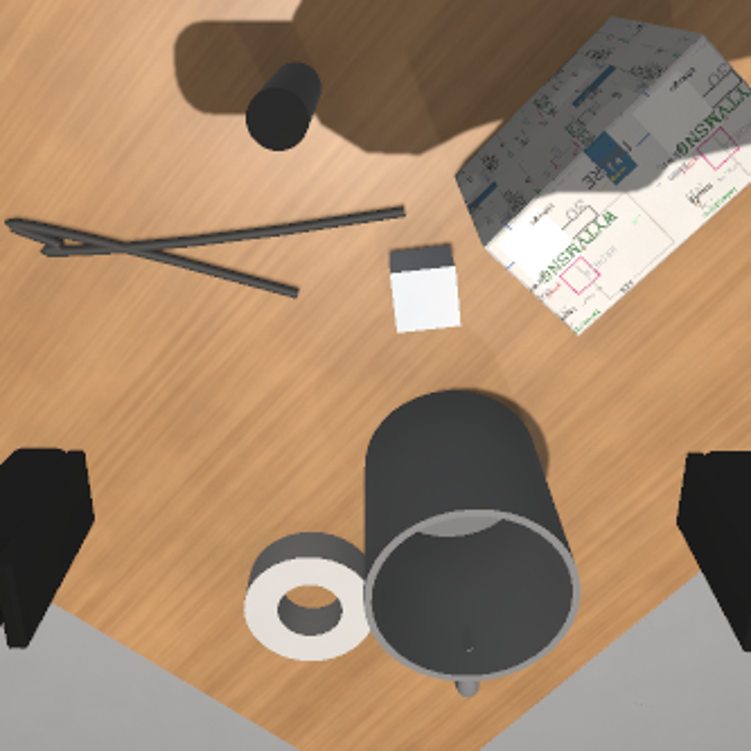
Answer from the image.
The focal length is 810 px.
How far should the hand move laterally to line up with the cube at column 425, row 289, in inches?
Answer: 0.6 in right.
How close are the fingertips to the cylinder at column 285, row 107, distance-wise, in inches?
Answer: Around 6.6 in.
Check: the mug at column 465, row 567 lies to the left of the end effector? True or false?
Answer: False.
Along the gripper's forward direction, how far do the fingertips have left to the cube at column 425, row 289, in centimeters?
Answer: Around 21.2 cm.
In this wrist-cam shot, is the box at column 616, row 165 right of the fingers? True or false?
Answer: True.
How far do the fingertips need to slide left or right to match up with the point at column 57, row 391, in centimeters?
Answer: 15.2 cm left.
